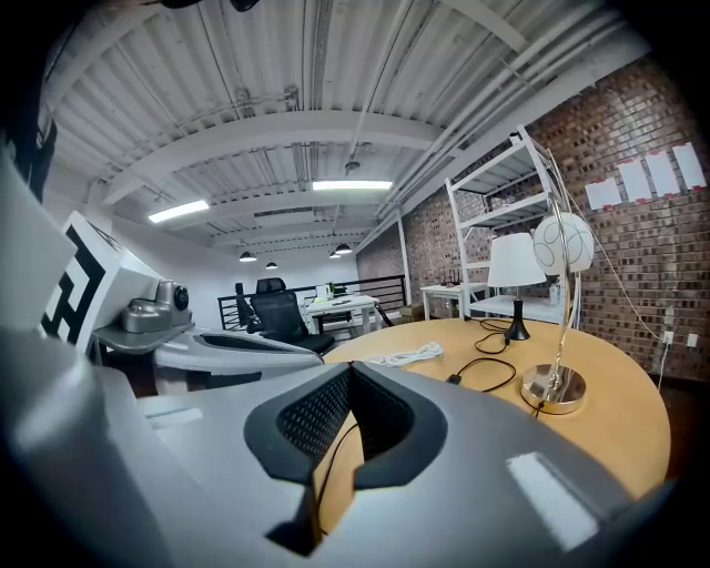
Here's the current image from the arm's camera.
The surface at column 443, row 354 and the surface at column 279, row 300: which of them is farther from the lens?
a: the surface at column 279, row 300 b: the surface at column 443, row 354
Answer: a
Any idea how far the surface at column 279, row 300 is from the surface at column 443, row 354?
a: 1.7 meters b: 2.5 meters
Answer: a
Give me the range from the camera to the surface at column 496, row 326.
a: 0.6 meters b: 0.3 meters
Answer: a
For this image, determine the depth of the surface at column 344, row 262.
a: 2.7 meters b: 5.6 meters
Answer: b
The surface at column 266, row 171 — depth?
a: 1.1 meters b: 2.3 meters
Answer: b
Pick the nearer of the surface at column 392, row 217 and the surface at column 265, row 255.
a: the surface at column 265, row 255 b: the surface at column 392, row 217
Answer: b
